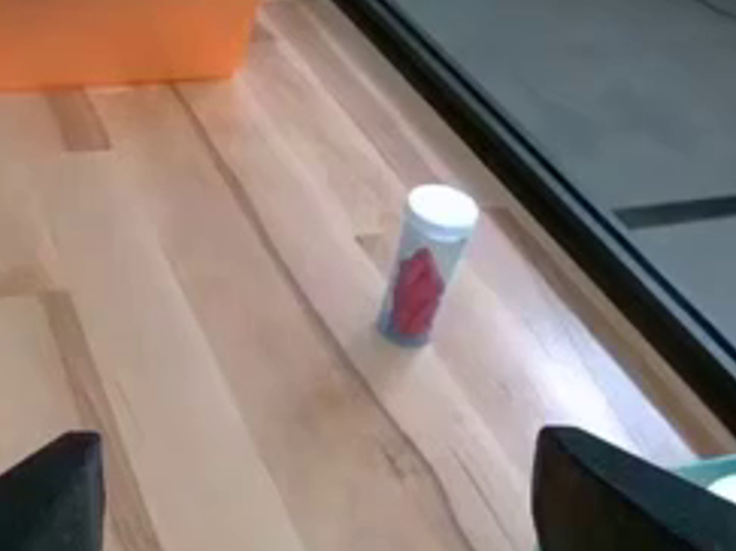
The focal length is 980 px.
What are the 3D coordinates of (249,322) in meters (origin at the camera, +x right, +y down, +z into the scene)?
(-0.047, 0.018, 0.382)

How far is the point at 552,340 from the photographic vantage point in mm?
415

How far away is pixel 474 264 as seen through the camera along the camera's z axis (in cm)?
44.6

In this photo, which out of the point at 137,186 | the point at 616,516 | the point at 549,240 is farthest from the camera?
the point at 549,240

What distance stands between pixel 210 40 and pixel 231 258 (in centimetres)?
15.8

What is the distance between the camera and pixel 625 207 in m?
2.180

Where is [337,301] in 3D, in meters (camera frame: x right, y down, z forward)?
(-0.013, 0.011, 0.404)

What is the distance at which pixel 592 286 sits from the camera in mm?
453

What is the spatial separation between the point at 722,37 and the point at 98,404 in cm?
300.8

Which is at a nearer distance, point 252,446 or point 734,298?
point 252,446

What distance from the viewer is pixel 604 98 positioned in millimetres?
2569

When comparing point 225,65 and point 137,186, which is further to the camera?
point 225,65

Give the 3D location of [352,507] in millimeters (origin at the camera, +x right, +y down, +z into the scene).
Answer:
(-6, 76, 324)

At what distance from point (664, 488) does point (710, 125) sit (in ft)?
8.657

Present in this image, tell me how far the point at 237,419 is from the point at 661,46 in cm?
277.5

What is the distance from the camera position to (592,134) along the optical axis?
2.413m

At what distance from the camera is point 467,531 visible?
0.327 metres

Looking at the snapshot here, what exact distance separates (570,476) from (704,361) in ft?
1.087

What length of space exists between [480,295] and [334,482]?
130 millimetres

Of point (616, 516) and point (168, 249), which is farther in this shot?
point (168, 249)

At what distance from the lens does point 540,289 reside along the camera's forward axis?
44.2 cm

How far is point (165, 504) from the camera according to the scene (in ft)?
1.006

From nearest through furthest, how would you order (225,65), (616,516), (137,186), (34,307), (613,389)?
1. (616,516)
2. (34,307)
3. (613,389)
4. (137,186)
5. (225,65)
